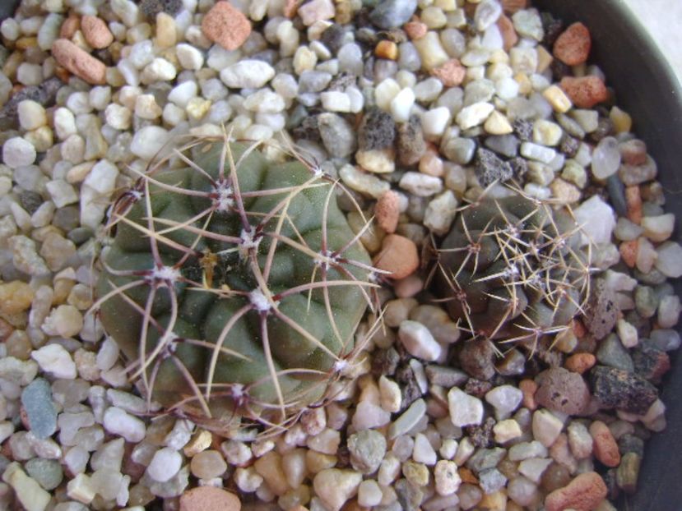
Is it the cactus at <234, 285> or the black lava rock at <622, 389> that's closer to the camera?
The cactus.
From where this photo was taken, how far away is the gray pebble at <39, 408>? [mm] No need to be exact.
About 144 mm.
how far between the white pebble at <248, 74> and the black lava rock at <622, 389>
[mm] No need to be exact.
About 74 mm.
Give me the depth of point <415, 42>. [mm] No need to be exact.
About 164 mm.
What's the z-distance of the white pebble at <248, 74> from the camera? [mm] No need to be exact.
About 157 mm.
